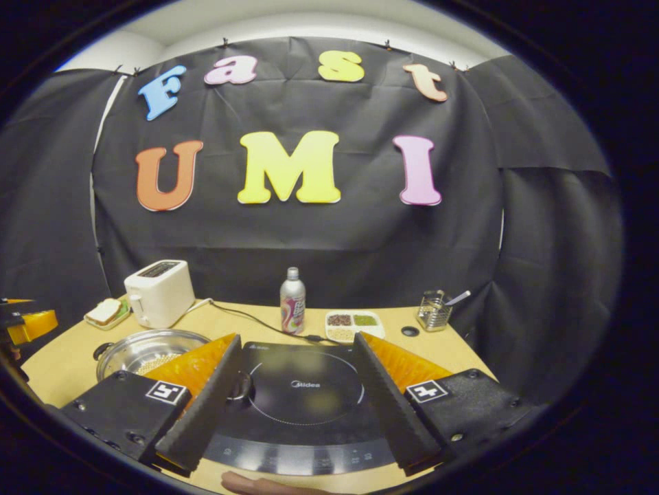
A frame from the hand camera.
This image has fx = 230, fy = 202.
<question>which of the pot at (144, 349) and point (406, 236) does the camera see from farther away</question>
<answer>point (406, 236)</answer>
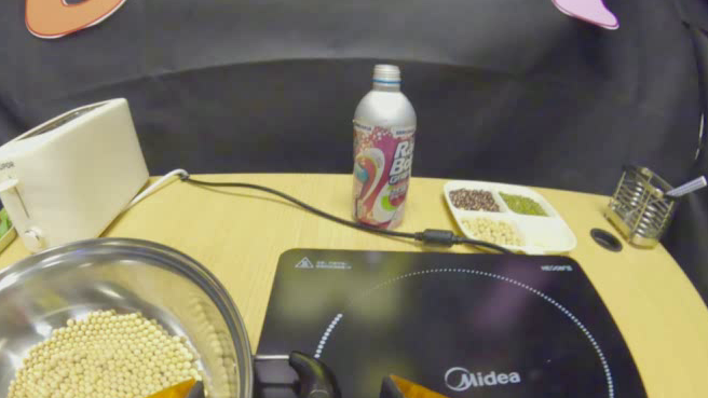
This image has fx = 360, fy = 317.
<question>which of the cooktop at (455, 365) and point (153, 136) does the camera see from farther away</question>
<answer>point (153, 136)</answer>
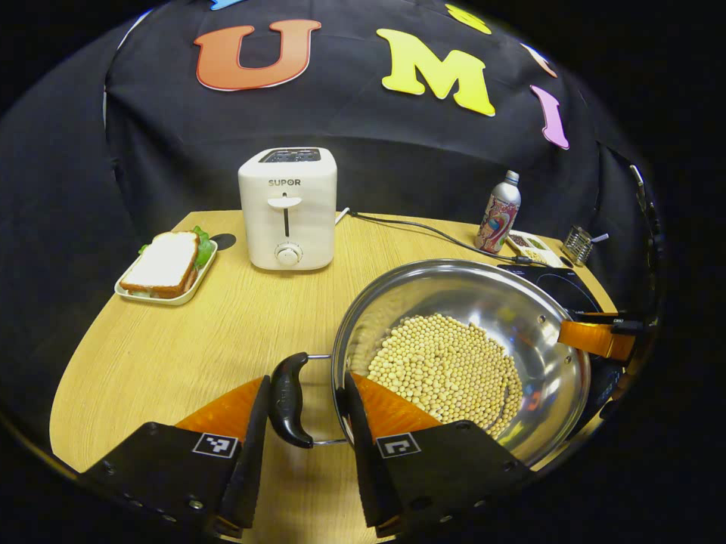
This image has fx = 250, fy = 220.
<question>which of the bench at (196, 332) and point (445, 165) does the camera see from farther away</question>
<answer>point (445, 165)</answer>
